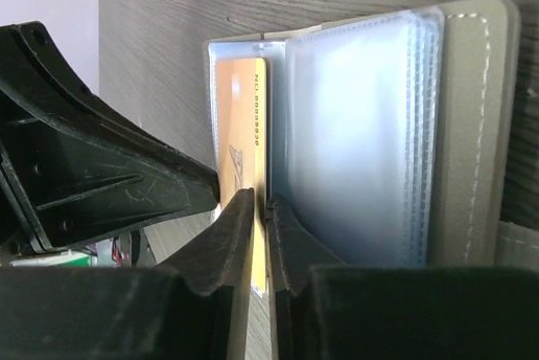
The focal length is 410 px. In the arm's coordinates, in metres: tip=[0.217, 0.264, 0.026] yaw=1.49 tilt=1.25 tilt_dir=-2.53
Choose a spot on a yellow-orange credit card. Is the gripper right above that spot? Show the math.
Yellow-orange credit card: pixel (239, 77)
Where the gripper would land: (258, 200)
Offset right in the picture: about -0.008 m
Offset up in the picture: about 0.045 m
Picture right, in the arm's axes = (cos(yaw), sin(yaw)) = (cos(1.49), sin(1.49)) = (0.081, 0.997)
Picture up, in the arm's axes = (-sin(yaw), cos(yaw)) = (-0.997, 0.081)
Move = offset right * picture right + offset up * picture up = -0.008 * (0.081, 0.997) + 0.045 * (-0.997, 0.081) = (-0.046, -0.004) m
New position = tip + move = (0.217, 0.264) + (-0.046, -0.004) = (0.171, 0.260) m
Length of the move = sqrt((-0.046)^2 + (-0.004)^2) = 0.046 m
Lined up (within 0.02 m)? 0.046 >= 0.02, so no
